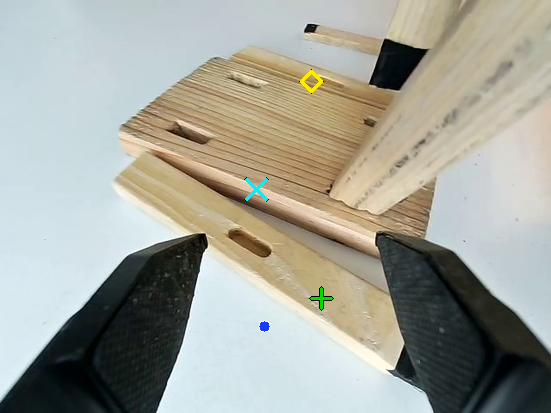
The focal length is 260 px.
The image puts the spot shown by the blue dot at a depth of 6.2 inches.
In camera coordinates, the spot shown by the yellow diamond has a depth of 9.8 inches.
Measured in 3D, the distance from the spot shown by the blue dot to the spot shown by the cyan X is 3.4 inches.
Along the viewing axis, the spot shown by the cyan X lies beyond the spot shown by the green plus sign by 1.1 inches.
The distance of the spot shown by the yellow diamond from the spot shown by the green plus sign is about 8.0 inches.
